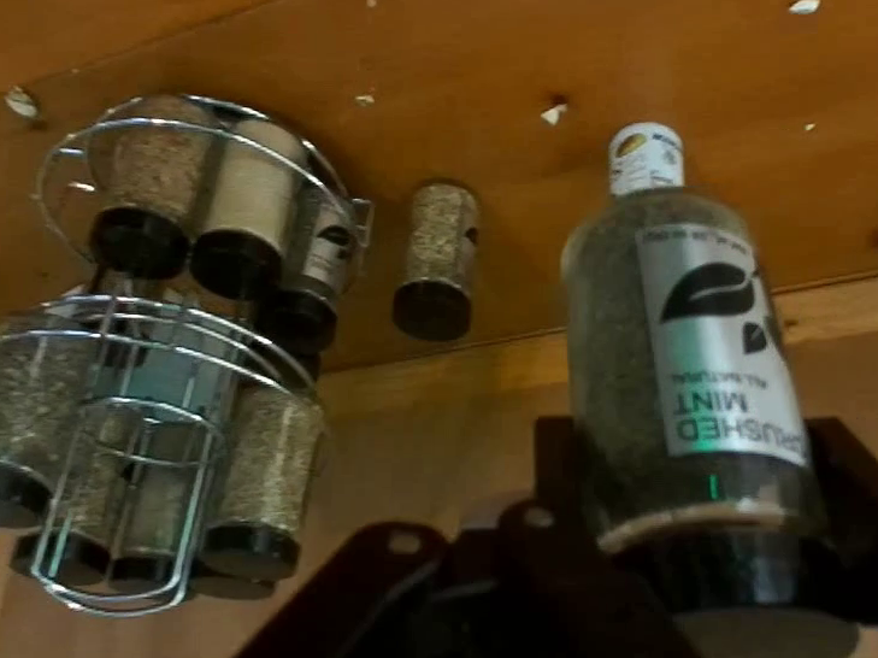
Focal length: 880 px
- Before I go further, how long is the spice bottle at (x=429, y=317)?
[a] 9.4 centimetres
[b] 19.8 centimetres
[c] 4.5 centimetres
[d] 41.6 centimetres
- a
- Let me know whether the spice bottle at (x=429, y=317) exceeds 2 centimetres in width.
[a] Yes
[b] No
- a
